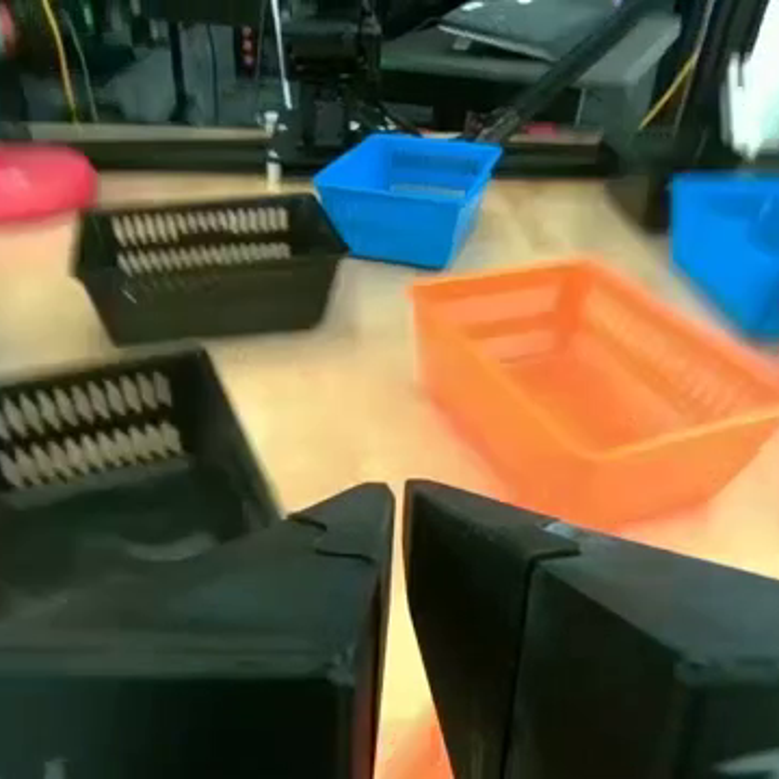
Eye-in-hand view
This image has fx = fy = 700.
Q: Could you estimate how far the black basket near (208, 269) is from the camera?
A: Its depth is about 39.9 cm.
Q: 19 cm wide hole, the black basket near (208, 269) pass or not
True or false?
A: true
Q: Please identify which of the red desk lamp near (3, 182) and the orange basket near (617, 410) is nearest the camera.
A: the orange basket
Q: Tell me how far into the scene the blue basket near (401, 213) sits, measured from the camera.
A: 49.6 cm or so.
